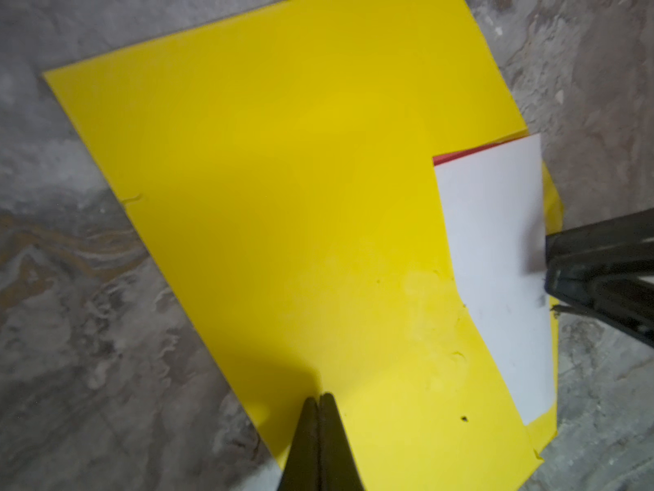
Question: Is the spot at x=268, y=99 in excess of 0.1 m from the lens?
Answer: No

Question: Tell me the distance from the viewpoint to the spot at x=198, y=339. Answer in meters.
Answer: About 0.081 m

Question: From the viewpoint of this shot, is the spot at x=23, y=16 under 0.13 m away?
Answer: Yes

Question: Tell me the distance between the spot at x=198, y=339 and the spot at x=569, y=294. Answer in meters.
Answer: About 0.145 m

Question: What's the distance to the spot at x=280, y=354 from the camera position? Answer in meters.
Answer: About 0.090 m

